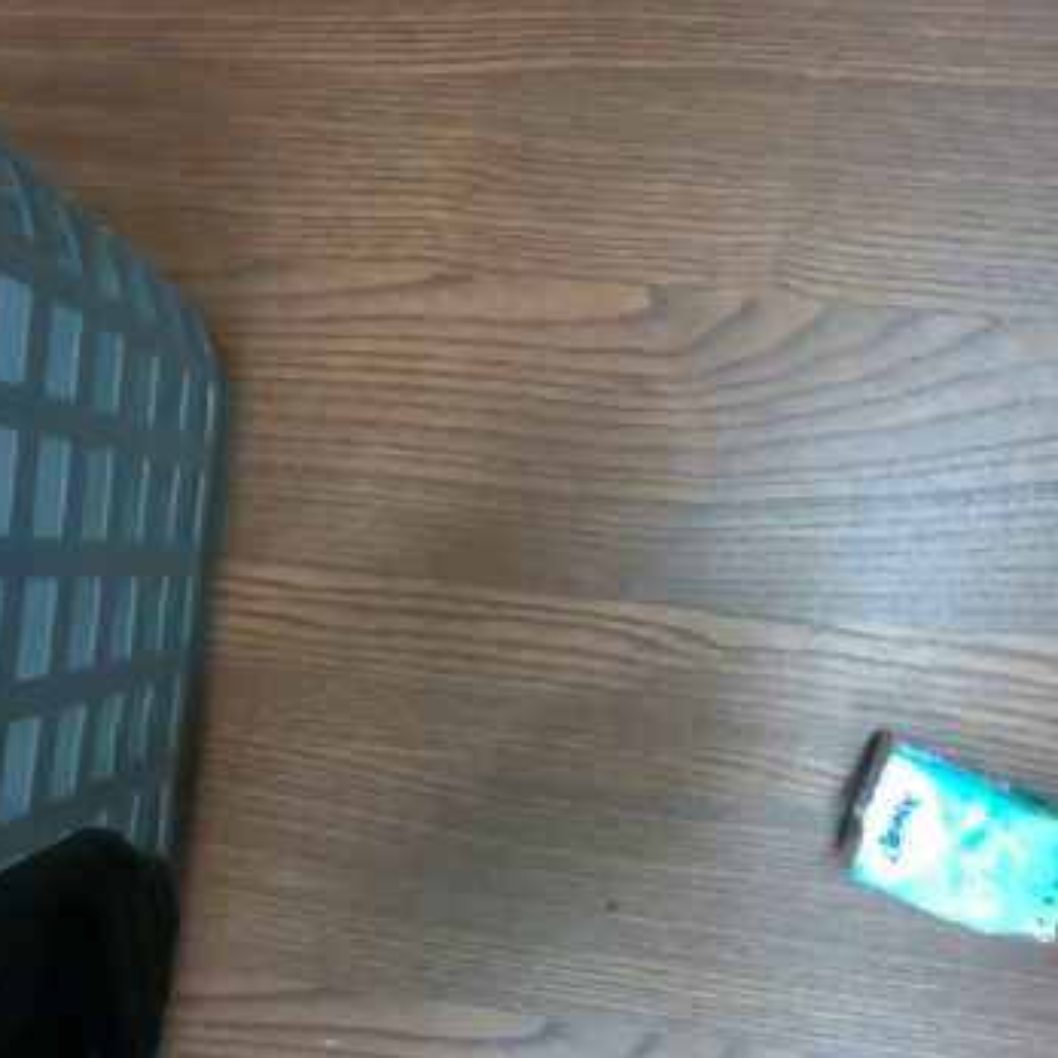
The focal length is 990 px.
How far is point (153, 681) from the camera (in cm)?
32.8
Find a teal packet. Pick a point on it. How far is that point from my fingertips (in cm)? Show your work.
Where the fingertips would meet: at (614, 893), depth: about 9.5 cm
Teal packet: at (968, 846), depth: about 34.3 cm
Forward = object depth - fingertip depth = 34.3 - 9.5 = 24.8 cm
Right of the fingertips: about 12.0 cm
Down from the fingertips: about 7.1 cm
Distance = sqrt(forward^2 + right^2 + down^2) = sqrt(24.8^2 + 12.0^2 + 7.1^2) = 28.5 cm
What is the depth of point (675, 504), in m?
0.383
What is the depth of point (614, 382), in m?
0.386
